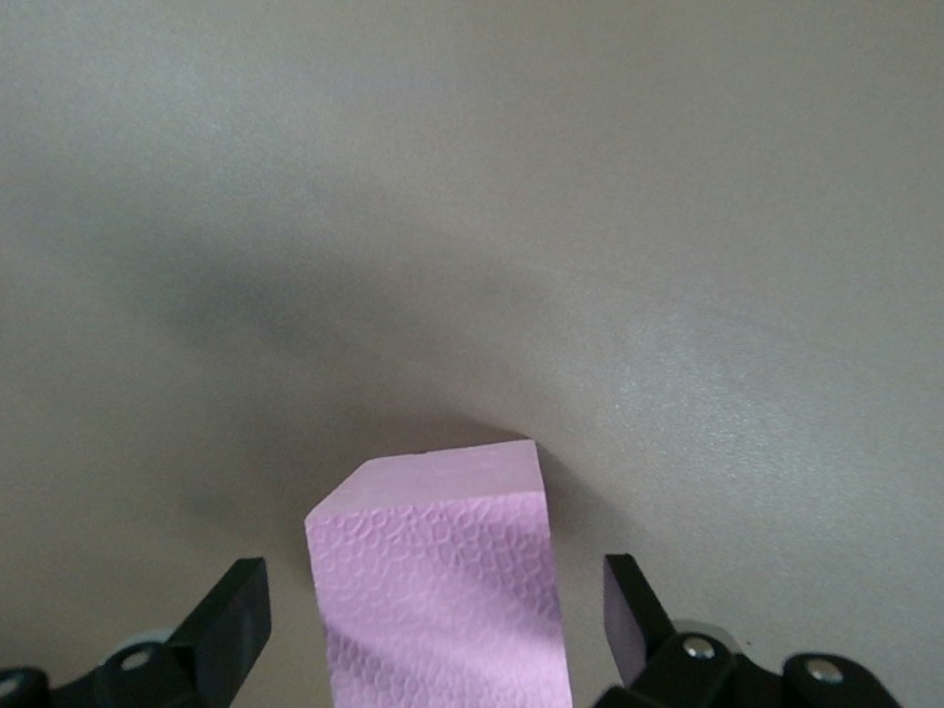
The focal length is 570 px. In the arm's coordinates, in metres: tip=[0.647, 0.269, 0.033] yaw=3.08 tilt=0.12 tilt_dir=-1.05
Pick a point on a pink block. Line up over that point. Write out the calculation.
Pink block: pixel (443, 583)
Where the gripper would land: (438, 564)
Error right in the picture: about 0.004 m
Error up in the picture: about 0.008 m (measured in the arm's xy plane; from this camera angle, the point appears below the landing spot)
Picture right, in the arm's axes = (cos(yaw), sin(yaw)) = (cos(3.08), sin(3.08)) = (-0.998, 0.062)
Picture up, in the arm's axes = (-sin(yaw), cos(yaw)) = (-0.062, -0.998)
Move = error right * picture right + error up * picture up = 0.004 * (-0.998, 0.062) + 0.008 * (-0.062, -0.998) = (-0.004, -0.008) m
Target = tip + move = (0.647, 0.269) + (-0.004, -0.008) = (0.643, 0.261) m
Distance to move = sqrt((-0.004)^2 + (-0.008)^2) = 0.009 m
Lined up already (within 0.02 m)? 0.009 < 0.02, so yes
